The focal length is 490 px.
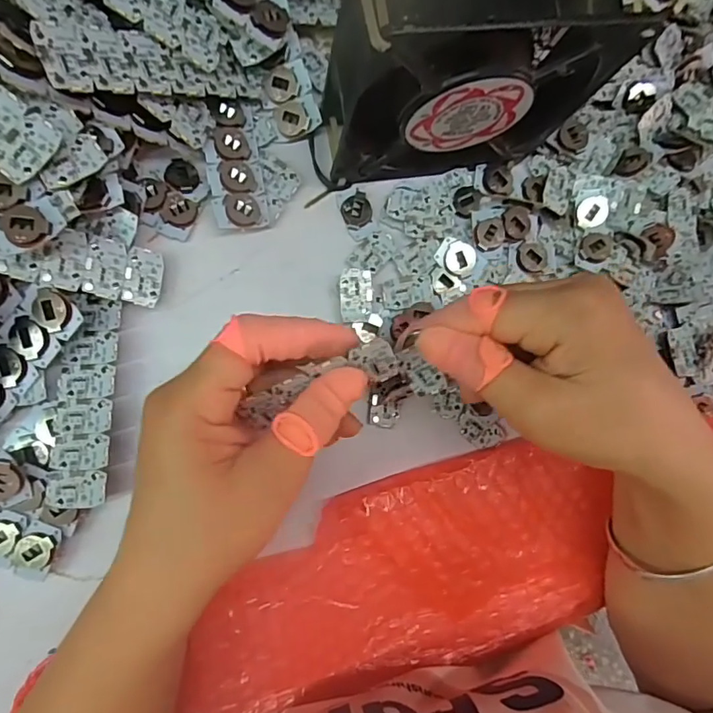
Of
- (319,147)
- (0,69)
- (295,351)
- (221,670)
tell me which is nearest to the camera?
(295,351)

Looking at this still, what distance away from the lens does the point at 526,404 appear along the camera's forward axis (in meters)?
0.21

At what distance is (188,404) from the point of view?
0.18 meters

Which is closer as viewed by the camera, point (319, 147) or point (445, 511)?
point (445, 511)

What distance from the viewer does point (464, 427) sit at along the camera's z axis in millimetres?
289

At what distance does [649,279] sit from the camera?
31.2 centimetres

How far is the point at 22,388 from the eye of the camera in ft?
0.80

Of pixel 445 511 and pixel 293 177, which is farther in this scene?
pixel 293 177

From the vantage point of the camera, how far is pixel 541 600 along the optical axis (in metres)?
0.28

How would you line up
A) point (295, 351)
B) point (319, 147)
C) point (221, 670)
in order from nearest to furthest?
1. point (295, 351)
2. point (221, 670)
3. point (319, 147)

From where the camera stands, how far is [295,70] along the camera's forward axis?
0.943 ft

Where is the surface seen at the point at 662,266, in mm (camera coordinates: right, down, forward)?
(190, -53, 316)

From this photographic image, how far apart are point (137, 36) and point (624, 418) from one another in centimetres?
27.9

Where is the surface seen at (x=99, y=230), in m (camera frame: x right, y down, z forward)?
(-0.132, -0.063, 0.259)

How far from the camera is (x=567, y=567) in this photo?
287mm

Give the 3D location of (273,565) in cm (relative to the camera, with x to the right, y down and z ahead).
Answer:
(-4.7, 11.8, 26.3)

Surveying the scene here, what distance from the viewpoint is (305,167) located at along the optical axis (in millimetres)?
296

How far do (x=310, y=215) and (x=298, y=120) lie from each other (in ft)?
0.16

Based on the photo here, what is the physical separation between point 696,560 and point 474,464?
112 millimetres

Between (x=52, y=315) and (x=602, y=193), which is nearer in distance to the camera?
(x=52, y=315)

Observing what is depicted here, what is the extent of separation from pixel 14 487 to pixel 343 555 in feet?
0.55

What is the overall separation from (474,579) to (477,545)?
2.1cm

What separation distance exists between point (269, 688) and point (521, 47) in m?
0.34
